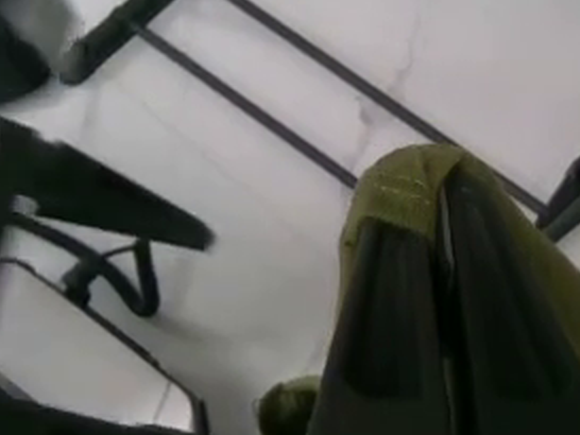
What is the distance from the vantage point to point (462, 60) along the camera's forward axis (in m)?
1.118

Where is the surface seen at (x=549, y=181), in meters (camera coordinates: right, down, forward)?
(0.408, -0.057, 1.045)

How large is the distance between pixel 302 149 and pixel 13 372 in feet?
1.727

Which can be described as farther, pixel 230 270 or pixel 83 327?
pixel 230 270

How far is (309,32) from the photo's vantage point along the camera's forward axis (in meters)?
1.135

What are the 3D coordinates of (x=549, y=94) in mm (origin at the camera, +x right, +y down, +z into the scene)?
(429, -205, 1098)

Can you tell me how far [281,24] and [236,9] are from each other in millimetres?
80

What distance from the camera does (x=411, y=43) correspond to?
1129 millimetres

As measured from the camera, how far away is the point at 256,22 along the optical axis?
1.141 m

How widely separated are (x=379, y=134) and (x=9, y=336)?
1.971 ft

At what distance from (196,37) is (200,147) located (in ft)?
0.653

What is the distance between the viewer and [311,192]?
1040 millimetres

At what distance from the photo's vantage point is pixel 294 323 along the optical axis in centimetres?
97.3

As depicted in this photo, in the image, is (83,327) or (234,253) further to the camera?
(234,253)

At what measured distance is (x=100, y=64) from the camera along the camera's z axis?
1109 mm

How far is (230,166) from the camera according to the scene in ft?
3.461

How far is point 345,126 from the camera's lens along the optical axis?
1.078 m

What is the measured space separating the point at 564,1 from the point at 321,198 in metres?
0.574

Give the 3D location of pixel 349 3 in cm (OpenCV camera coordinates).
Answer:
(10.2, -36.4, 115.5)

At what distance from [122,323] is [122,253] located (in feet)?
0.318

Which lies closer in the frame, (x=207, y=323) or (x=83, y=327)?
(x=83, y=327)
